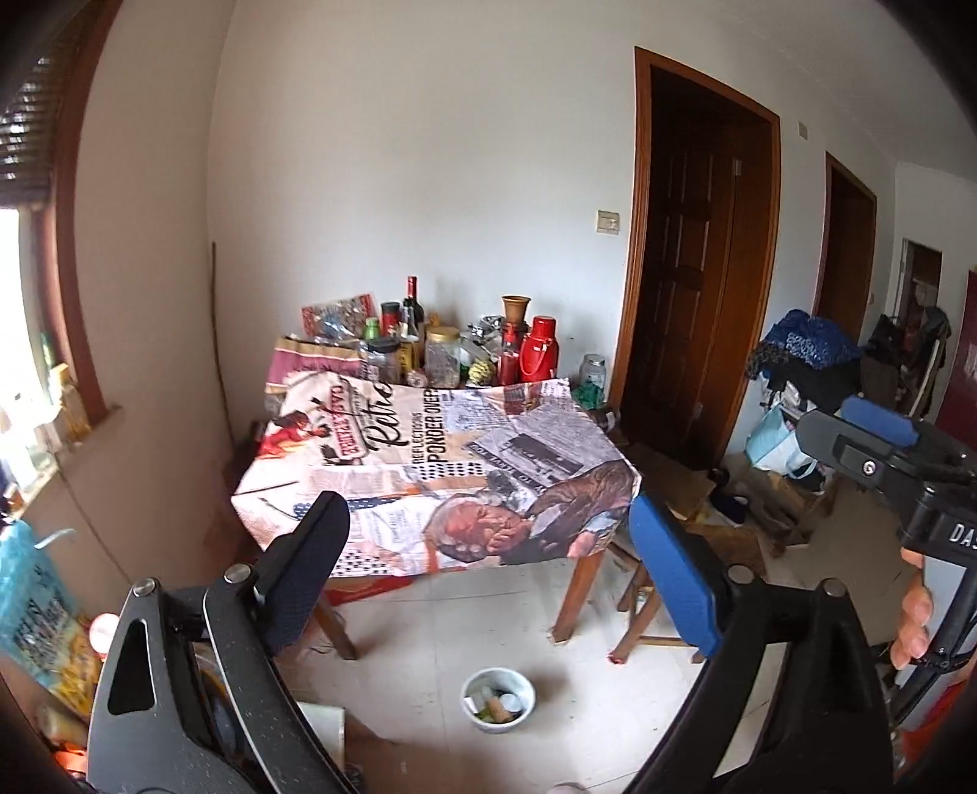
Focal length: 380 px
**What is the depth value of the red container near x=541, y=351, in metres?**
Looks like 0.993 m.

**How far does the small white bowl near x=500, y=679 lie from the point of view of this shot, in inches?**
It's 31.7 in away.

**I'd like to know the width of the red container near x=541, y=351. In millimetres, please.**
My estimate is 102 mm.

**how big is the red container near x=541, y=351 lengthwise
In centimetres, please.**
It's about 17.6 cm long.

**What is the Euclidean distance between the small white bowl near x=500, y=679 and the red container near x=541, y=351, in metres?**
Close to 0.912 m.

